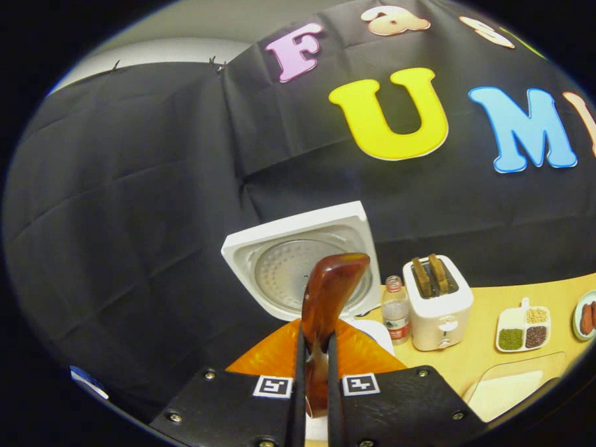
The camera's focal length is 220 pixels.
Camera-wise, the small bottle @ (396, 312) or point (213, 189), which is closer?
The small bottle @ (396, 312).
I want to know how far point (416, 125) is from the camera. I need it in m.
0.44 m.
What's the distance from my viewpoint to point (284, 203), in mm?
752 mm.
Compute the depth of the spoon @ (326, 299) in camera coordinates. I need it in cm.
9 cm.
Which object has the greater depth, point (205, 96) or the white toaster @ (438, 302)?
Point (205, 96).
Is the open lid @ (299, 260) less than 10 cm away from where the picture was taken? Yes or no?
No.
